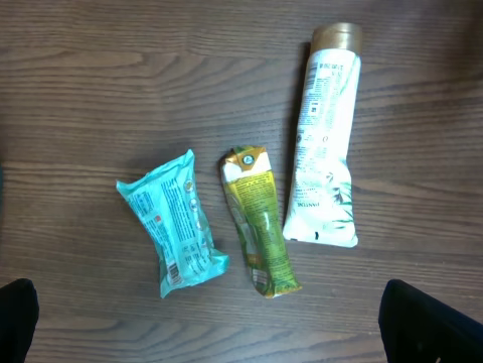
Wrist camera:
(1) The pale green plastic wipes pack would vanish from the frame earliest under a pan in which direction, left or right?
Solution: Right
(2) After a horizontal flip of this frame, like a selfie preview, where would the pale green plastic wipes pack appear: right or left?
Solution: Right
